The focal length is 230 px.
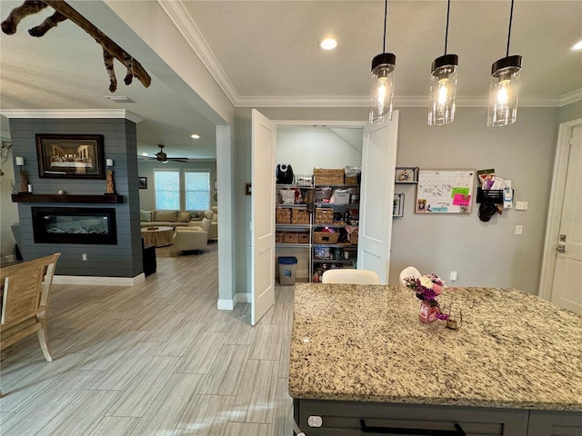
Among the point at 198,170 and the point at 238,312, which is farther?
the point at 198,170

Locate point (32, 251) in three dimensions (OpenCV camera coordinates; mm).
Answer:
(-4144, 532, 3756)

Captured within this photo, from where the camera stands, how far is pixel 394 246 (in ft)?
9.70

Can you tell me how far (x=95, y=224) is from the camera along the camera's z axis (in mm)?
3752

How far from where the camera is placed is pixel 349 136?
395cm

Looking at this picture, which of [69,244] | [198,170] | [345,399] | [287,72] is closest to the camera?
[345,399]

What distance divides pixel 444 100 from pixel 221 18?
149cm

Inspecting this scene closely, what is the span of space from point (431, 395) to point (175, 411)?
67.7 inches

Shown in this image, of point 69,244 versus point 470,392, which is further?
point 69,244

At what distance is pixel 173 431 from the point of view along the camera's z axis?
1.50 metres

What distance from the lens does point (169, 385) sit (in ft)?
6.05

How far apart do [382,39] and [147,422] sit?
3122 millimetres

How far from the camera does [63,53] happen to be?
6.45 ft

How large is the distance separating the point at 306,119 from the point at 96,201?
133 inches

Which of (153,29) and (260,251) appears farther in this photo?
(260,251)

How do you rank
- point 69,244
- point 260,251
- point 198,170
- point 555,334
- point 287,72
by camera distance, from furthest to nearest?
point 198,170 > point 69,244 > point 260,251 > point 287,72 > point 555,334

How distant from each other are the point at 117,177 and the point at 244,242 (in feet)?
7.55

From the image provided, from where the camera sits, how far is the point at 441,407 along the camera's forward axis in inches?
30.7

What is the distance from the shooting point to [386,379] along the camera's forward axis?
81cm

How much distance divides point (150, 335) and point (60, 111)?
143 inches

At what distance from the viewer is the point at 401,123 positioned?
2.84 metres

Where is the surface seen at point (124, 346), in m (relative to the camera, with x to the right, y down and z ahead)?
(-1.63, 1.25, 2.29)

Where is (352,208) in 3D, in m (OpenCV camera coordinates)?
(1.02, -0.16, 3.89)
